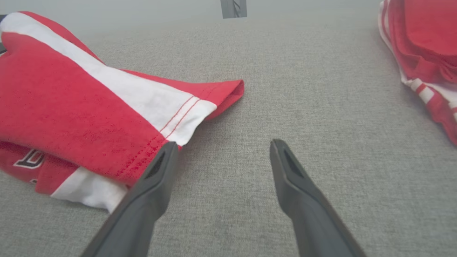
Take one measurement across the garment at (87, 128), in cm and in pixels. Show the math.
Physical size ≈ 8.6 cm
Endpoints: (65, 199), (108, 66)
Apparent size = √((108 − 65)² + (199 − 66)²) = 140 px
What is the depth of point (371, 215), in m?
0.121
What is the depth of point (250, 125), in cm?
17.4
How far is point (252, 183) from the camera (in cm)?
14.3
